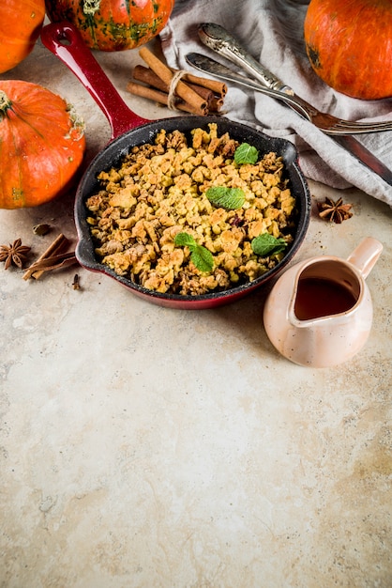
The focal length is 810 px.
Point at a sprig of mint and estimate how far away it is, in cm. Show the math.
Position in the image: (196, 252)
Edge pixels: (177, 233), (212, 268)
Size in the image = sqrt((212 - 177)^2 + (268 - 233)^2) = 49 px
True size ≈ 3.8 cm
Distance = focal length * true size / size in the image = 810 * 3.8 / 49 = 62.8 cm
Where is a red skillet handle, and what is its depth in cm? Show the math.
Position in the image: (90, 75)
Edge pixels: (51, 23), (131, 128)
Size in the image = sqrt((131 - 51)^2 + (128 - 23)^2) = 132 px
True size ≈ 11.6 cm
Distance = focal length * true size / size in the image = 810 * 11.6 / 132 = 71.2 cm
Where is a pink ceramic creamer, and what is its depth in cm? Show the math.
Position in the image: (323, 307)
Edge pixels: (284, 356), (376, 239)
Size in the image = sqrt((376 - 284)^2 + (356 - 239)^2) = 149 px
True size ≈ 11.0 cm
Distance = focal length * true size / size in the image = 810 * 11.0 / 149 = 59.8 cm
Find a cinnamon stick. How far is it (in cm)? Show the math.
Position in the image: (164, 86)
Edge pixels: (132, 72), (214, 97)
Size in the image = sqrt((214 - 132)^2 + (97 - 72)^2) = 86 px
True size ≈ 8.2 cm
Distance = focal length * true size / size in the image = 810 * 8.2 / 86 = 77.2 cm
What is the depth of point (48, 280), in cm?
69.2
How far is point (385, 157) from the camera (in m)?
0.72
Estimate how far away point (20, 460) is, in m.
0.61
